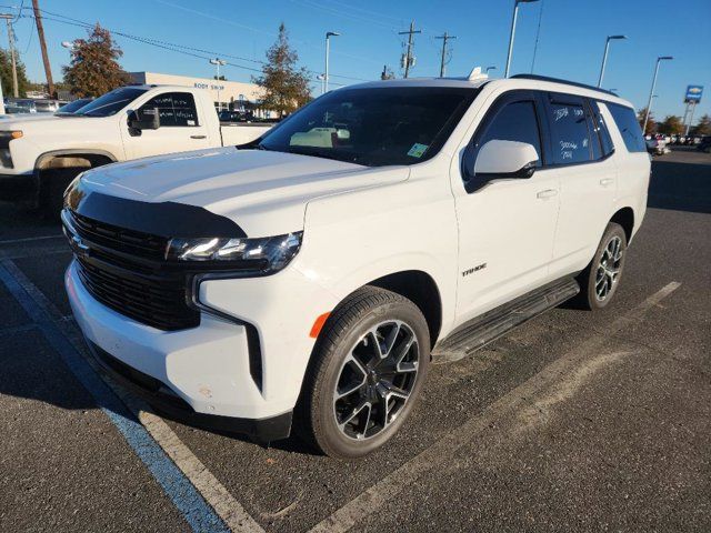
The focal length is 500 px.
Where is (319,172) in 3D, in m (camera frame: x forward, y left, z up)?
(2.57, 0.18, 0.48)

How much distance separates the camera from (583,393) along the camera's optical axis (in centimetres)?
328

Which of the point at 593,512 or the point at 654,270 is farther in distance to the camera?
the point at 654,270

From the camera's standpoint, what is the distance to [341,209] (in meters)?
2.13

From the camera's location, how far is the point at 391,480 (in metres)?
2.41

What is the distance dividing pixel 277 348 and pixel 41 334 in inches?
106

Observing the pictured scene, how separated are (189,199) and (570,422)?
8.05 ft

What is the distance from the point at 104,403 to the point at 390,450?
168cm

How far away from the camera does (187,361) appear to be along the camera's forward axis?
1.98 metres

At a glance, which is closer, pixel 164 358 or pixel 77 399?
pixel 164 358

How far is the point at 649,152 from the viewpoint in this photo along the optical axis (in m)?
5.44

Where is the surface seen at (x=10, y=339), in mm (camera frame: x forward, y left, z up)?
(3615, 2488, -525)

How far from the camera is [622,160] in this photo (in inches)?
174

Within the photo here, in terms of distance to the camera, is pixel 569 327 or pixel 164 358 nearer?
pixel 164 358

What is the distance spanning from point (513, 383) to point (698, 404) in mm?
1148

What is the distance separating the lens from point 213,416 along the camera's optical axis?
2.06 metres

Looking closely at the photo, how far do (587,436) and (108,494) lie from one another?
2473 millimetres

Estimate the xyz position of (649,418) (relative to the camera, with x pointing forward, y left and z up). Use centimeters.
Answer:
(304, -178, -92)

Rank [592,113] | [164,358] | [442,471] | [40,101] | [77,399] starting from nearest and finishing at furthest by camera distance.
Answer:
[164,358] → [442,471] → [77,399] → [592,113] → [40,101]

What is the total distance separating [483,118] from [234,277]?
188cm

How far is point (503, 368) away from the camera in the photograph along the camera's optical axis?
3.57 metres

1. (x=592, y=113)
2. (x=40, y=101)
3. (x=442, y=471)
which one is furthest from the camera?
(x=40, y=101)

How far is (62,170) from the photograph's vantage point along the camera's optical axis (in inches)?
272
